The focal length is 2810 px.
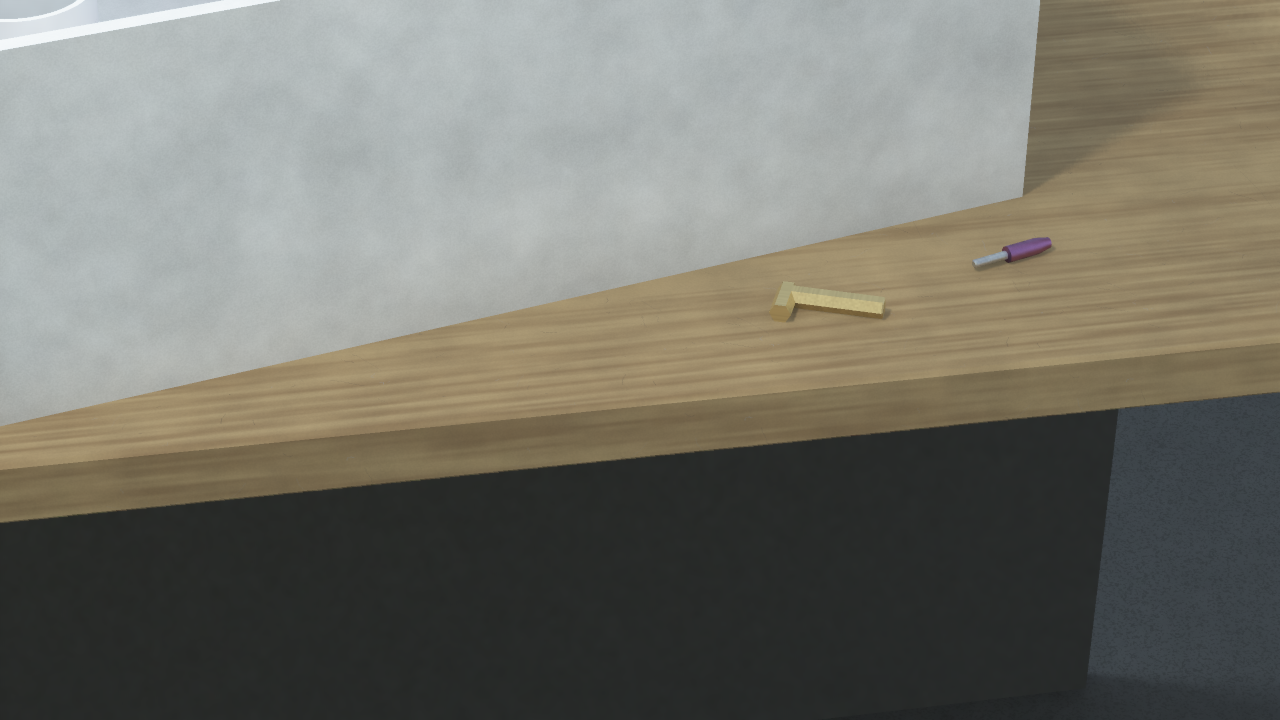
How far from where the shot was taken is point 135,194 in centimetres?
113.7

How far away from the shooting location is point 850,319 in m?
1.239

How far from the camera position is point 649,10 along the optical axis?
3.909ft

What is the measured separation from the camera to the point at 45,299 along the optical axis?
114.5 cm

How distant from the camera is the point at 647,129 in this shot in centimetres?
122.3

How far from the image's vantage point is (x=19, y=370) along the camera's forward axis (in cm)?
115.8

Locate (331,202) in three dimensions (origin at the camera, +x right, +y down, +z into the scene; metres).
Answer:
(-0.129, -0.066, 1.177)

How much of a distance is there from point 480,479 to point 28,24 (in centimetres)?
81.0

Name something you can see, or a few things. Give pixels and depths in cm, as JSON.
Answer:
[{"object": "plug", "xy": [1016, 251], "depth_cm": 127.5}]

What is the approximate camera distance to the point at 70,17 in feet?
4.229

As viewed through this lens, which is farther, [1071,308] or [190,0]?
[190,0]

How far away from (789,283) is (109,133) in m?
0.311

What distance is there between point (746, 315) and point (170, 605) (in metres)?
0.916

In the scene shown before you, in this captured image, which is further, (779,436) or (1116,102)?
(1116,102)

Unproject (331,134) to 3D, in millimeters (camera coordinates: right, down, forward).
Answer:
(-127, -93, 1160)

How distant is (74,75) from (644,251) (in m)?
0.280

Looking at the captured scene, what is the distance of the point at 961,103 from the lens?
1286 millimetres

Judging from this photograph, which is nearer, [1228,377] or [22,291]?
[22,291]
